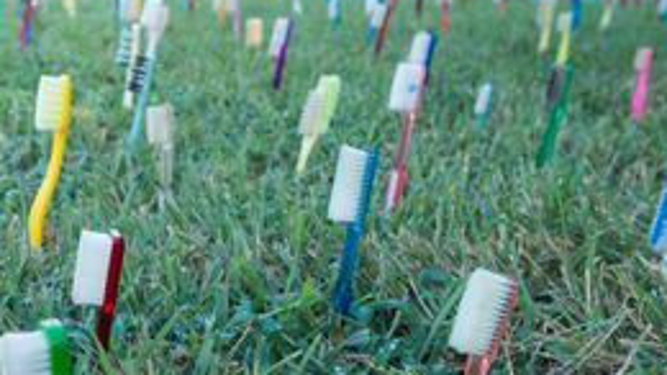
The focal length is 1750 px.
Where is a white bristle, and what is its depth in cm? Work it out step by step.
Position in the image: (481, 312)
Edges: (465, 353), (496, 273)
Size in the image = sqrt((496 - 465)^2 + (353 - 273)^2) = 86 px
Physical size: about 3.4 cm
Distance = focal length * physical size / size in the image = 1750 * 3.4 / 86 = 69.2 cm
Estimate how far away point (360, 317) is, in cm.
90.8
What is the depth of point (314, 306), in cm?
91.8
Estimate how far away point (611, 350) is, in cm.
87.1
